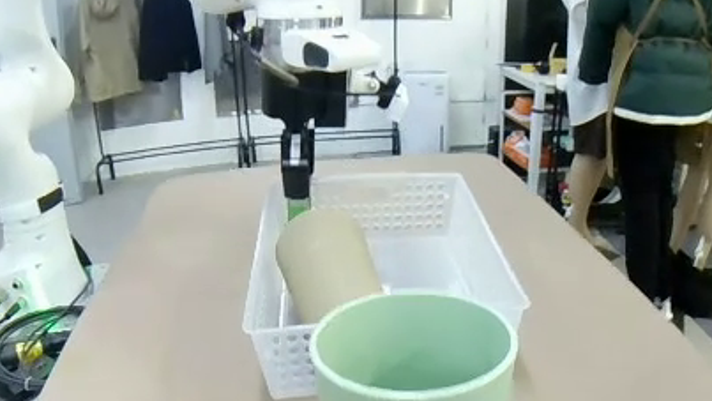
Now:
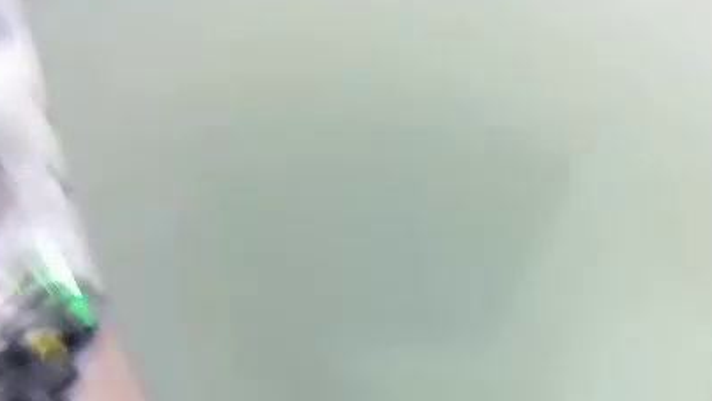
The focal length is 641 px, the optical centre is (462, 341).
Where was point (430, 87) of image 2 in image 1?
out of view
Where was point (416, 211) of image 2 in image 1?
out of view
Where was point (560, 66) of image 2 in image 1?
out of view
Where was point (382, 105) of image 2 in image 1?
out of view
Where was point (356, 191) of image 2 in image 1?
out of view
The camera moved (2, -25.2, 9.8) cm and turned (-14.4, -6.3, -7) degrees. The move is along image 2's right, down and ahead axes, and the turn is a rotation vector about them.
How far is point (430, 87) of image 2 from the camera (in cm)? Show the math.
Same point in image 1: out of view, so can't triangulate
Estimated depth ~ 6.0 cm
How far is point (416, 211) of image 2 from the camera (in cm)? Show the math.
Same point in image 1: out of view, so can't triangulate
Estimated depth ~ 6.4 cm
